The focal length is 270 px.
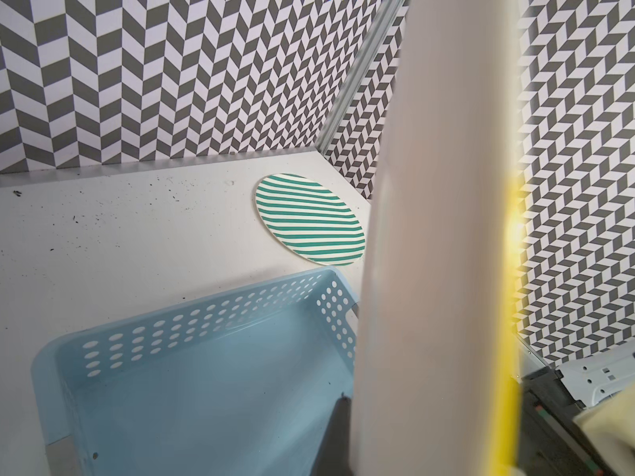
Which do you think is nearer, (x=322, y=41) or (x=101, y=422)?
(x=101, y=422)

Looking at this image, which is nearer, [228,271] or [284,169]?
[228,271]

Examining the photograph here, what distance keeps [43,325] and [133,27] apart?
1.063ft

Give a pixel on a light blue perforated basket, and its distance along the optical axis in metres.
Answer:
(193, 391), 0.296 metres

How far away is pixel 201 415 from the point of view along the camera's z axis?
0.286 meters

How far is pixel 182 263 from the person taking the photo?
395 millimetres

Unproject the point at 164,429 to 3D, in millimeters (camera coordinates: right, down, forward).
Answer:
(-146, 174, 267)

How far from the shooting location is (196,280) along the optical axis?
388 mm

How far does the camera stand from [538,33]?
1.621 feet

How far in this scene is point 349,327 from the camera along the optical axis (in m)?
0.383

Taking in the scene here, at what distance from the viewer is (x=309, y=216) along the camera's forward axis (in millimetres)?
608

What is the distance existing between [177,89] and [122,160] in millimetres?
135

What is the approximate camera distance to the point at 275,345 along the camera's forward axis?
37.0 centimetres

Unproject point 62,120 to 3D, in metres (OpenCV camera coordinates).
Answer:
(-0.310, -0.134, 0.367)

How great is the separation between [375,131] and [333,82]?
156mm

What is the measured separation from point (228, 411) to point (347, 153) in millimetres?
672

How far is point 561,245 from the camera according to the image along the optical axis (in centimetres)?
56.4

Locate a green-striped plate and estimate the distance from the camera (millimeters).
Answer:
(310,218), 607 millimeters

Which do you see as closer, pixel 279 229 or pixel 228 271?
pixel 228 271
